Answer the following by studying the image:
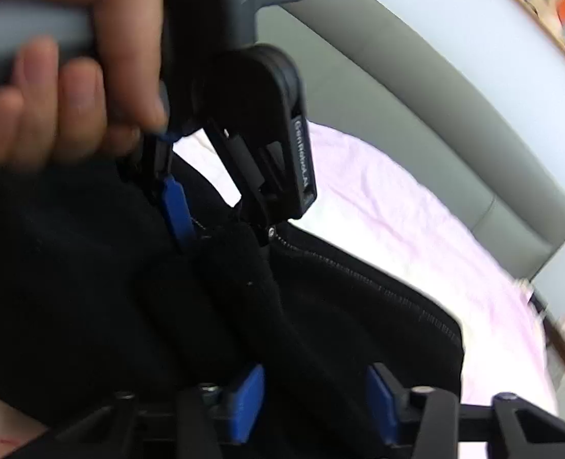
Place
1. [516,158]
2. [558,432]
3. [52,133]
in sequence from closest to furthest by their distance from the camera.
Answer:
[558,432] < [52,133] < [516,158]

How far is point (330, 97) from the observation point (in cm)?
98.7

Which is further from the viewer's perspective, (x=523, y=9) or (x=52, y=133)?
(x=523, y=9)

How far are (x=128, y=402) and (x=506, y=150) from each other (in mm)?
1152

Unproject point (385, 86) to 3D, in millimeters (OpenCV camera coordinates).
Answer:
(281, -412, 1006)

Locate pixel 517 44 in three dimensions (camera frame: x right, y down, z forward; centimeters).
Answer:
(76.3, -66.3, 101.1)

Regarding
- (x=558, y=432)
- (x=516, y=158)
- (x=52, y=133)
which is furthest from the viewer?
(x=516, y=158)

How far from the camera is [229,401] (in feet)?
0.288

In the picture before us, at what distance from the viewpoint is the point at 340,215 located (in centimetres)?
53.3

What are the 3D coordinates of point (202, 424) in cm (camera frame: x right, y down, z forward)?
(-1.8, 4.0, 7.3)

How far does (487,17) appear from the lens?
1.018 m

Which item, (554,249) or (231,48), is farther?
(554,249)

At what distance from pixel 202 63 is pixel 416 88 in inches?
39.31

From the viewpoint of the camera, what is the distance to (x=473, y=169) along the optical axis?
989mm

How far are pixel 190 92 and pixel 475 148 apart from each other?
1.029m

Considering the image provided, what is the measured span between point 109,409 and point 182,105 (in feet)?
0.399

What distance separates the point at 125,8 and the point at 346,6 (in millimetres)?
1093

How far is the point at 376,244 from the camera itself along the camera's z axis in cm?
51.6

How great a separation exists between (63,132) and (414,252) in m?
0.545

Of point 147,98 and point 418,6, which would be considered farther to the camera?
point 418,6

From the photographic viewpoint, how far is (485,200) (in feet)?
3.190

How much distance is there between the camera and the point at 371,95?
987 millimetres

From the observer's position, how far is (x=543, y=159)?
1.064m
